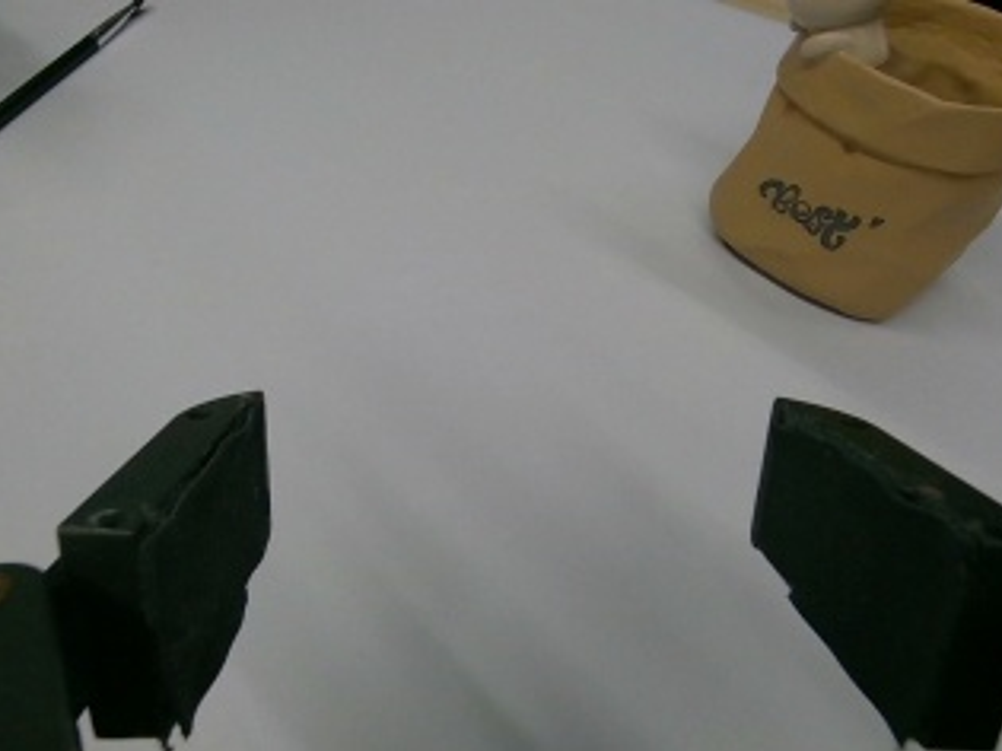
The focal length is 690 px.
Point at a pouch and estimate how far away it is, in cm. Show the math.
Position in the image: (895, 170)
Edges: (781, 67), (998, 211)
Size in pixels = sqrt((998 - 781)**2 + (211 - 67)**2) = 260 px
Actual size ~ 7.5 cm
Distance from the camera = focal length * actual size / size in pixels = 690 * 7.5 / 260 = 19.9 cm
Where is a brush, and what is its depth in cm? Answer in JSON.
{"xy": [52, 77], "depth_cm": 34.6}
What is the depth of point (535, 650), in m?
0.164
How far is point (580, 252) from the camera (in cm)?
25.6
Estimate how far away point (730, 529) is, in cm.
18.3
